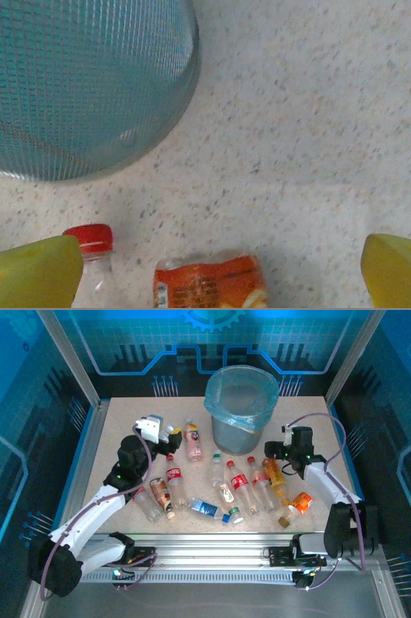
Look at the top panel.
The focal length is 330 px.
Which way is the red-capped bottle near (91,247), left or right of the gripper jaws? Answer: Left.
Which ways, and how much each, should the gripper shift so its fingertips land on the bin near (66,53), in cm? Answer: 6.2 centimetres left, then 4.3 centimetres up, then 6.2 centimetres forward.
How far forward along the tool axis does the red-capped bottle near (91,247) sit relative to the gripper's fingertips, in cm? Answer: 7.1 centimetres.
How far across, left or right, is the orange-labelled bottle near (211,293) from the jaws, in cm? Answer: 0.4 centimetres left.
